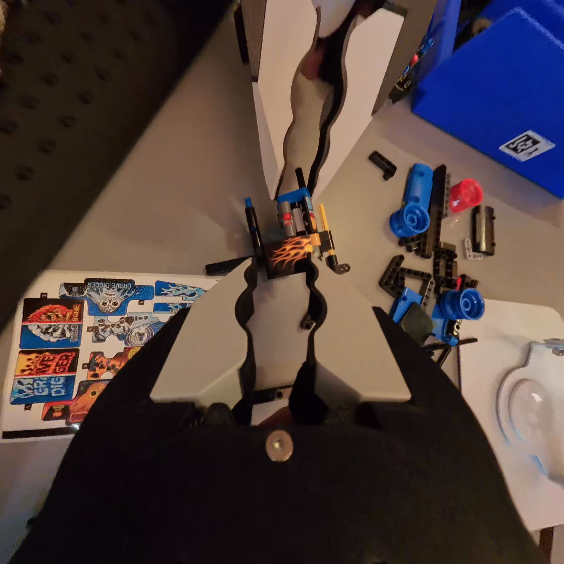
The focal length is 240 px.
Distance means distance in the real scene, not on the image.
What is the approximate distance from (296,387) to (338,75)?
0.21m

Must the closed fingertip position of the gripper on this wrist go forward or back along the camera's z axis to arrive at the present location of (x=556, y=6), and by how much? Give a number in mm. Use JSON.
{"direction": "forward", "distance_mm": 135}

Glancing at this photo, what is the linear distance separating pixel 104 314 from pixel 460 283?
0.33 meters

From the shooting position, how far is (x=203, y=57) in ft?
0.70

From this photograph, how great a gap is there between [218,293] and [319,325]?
0.04 metres

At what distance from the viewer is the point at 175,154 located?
194mm

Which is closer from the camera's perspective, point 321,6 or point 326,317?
point 326,317

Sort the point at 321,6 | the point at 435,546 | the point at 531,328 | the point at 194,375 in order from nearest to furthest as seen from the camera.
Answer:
1. the point at 435,546
2. the point at 194,375
3. the point at 321,6
4. the point at 531,328

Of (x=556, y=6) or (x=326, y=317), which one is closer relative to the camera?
(x=326, y=317)

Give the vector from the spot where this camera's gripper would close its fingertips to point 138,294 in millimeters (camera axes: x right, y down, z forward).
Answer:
(-106, 24, 21)

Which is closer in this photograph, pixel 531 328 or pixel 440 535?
pixel 440 535

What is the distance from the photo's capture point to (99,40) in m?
0.17

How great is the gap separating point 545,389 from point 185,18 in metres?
0.50

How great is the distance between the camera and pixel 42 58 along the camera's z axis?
0.16 meters

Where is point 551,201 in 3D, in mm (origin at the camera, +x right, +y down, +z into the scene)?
(366, -109, 321)

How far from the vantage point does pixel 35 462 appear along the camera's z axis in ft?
0.48

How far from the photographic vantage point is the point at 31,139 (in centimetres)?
14.9

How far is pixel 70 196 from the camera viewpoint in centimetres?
15.7

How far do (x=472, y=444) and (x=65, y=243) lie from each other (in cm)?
23.3

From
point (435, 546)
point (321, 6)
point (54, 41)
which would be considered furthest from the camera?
point (54, 41)

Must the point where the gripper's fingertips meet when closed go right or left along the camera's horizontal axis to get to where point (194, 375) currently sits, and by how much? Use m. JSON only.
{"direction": "left", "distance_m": 0.025}

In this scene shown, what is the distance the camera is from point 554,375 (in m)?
0.27

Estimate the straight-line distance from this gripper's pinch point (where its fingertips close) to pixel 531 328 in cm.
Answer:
32.1

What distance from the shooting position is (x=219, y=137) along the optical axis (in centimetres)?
20.6

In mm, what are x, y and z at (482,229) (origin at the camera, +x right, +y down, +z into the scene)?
(225, -58, 265)

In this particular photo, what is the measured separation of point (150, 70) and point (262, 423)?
284mm

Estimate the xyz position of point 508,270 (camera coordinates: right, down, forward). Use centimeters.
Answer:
(26.9, -1.4, 28.1)
